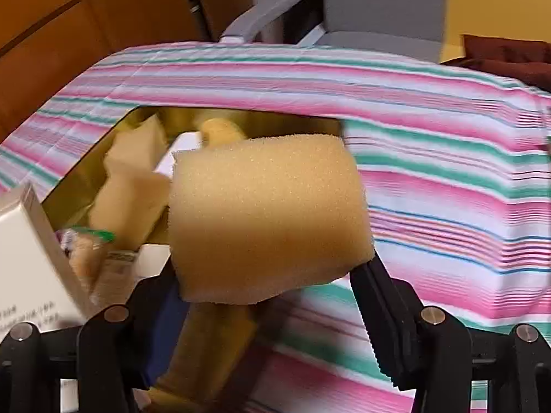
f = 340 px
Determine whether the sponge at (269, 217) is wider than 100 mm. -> No
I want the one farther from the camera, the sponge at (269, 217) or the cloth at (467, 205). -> The cloth
